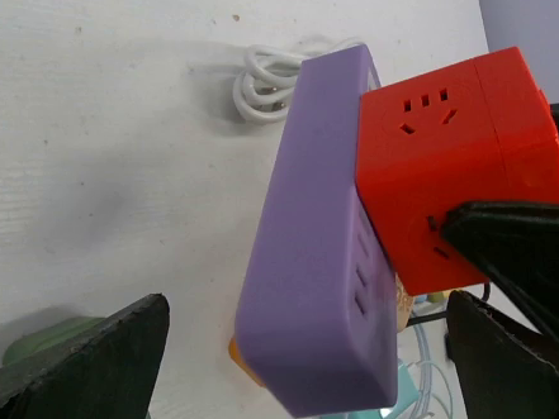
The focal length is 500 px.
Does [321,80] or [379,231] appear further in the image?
[321,80]

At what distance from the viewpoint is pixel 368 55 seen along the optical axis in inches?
8.47

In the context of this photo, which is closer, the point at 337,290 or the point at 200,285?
the point at 337,290

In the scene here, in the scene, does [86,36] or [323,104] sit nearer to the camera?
[323,104]

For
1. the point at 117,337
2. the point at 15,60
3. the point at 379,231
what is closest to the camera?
the point at 117,337

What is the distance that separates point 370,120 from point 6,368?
0.404 feet

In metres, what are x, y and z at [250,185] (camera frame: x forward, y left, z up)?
(0.371, 0.021, 0.018)

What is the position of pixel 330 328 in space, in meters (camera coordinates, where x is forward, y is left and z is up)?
(0.118, -0.012, -0.029)

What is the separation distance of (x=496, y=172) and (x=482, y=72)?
0.138 ft

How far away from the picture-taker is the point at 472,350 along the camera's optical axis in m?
0.12

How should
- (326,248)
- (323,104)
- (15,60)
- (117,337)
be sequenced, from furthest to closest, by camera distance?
(15,60), (323,104), (326,248), (117,337)

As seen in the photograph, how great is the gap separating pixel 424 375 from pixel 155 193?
333 millimetres

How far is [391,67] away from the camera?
1.768 ft

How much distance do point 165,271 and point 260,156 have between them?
0.12 metres

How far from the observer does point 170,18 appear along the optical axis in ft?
1.13

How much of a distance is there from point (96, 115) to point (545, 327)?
0.26 metres

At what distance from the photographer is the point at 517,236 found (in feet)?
0.45

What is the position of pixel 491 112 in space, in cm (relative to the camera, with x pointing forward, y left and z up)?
(14.1, -6.3, 2.9)

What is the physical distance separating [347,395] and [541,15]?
32.54 inches

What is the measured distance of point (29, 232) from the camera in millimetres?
264

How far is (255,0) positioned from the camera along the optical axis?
406 mm

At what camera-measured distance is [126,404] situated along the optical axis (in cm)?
11.7

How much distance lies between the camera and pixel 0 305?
0.25 m
